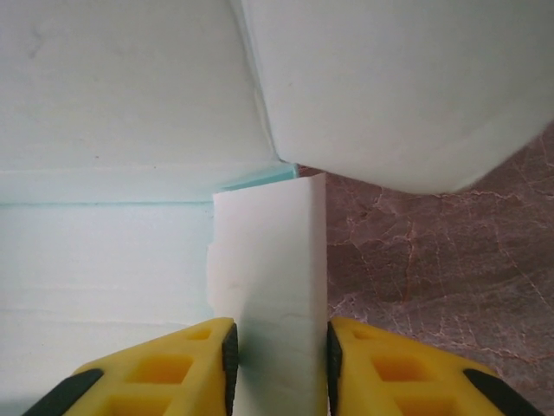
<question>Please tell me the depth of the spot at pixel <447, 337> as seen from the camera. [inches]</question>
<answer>6.2 inches.</answer>
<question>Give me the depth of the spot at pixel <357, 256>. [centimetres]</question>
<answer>18.8 centimetres.</answer>
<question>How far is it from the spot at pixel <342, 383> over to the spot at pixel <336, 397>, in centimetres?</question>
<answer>0.9 centimetres.</answer>
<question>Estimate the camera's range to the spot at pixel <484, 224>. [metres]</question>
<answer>0.157 metres.</answer>
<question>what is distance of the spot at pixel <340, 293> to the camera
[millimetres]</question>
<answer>190 millimetres.</answer>
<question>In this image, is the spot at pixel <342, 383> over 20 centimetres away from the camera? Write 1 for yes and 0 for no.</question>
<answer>0</answer>
